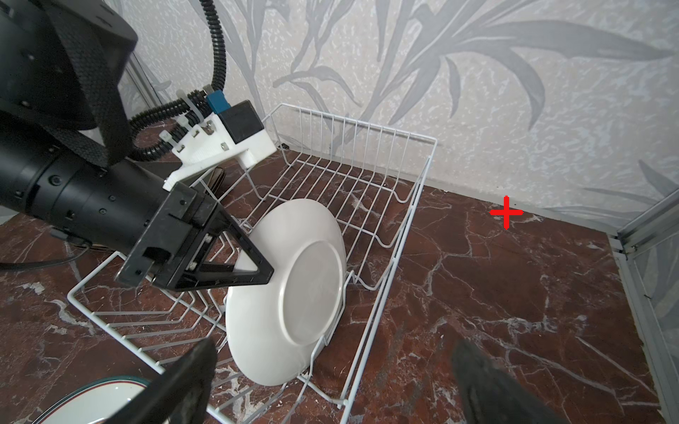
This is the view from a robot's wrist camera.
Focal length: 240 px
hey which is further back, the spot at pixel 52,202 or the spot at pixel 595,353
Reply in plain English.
Measured from the camera, the farther of the spot at pixel 52,202 and the spot at pixel 595,353 is the spot at pixel 595,353.
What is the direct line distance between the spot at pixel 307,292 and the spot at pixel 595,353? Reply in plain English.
As the crow flies, the spot at pixel 307,292 to the spot at pixel 595,353 is 39 cm.
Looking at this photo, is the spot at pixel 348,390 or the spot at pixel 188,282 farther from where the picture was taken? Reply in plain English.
Of the spot at pixel 348,390 and the spot at pixel 188,282, the one sitting further away is the spot at pixel 348,390.
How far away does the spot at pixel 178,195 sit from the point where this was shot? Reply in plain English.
The camera sees the spot at pixel 178,195 at a depth of 15 cm.
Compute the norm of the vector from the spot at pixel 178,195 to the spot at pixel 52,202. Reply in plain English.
The estimated distance from the spot at pixel 52,202 to the spot at pixel 178,195 is 7 cm.
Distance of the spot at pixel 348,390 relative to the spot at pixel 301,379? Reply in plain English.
The vector from the spot at pixel 301,379 to the spot at pixel 348,390 has a length of 6 cm.
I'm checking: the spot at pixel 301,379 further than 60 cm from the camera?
No.
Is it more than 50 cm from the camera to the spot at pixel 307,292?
No.
